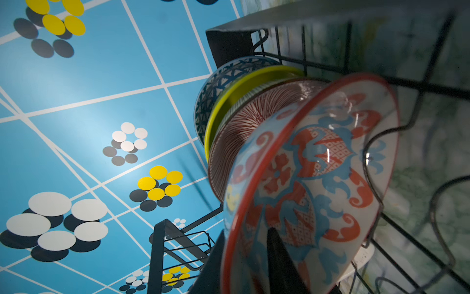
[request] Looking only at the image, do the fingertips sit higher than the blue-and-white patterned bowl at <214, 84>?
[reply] no
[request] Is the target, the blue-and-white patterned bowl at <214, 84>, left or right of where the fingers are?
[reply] left
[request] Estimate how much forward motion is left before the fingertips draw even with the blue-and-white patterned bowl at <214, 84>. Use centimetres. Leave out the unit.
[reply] 8.1
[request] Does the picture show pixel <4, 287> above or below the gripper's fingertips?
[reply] below
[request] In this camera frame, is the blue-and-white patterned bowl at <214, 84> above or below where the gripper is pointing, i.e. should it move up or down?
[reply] up
